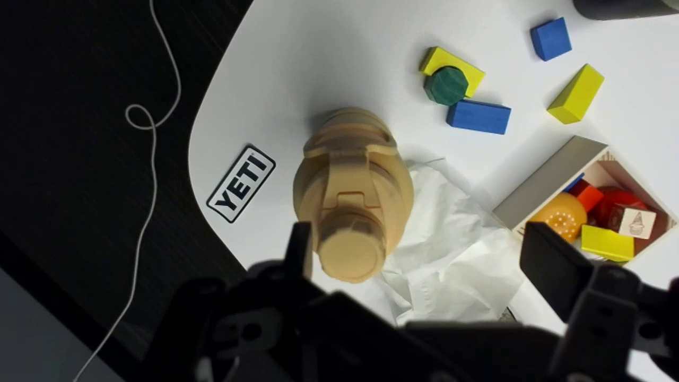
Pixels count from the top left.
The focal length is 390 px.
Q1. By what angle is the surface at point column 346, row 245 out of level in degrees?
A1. 1

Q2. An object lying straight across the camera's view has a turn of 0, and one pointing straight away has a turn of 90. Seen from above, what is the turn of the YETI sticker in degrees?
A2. 53

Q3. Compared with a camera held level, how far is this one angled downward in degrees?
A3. 71

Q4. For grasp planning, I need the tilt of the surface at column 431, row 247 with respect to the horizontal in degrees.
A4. 30

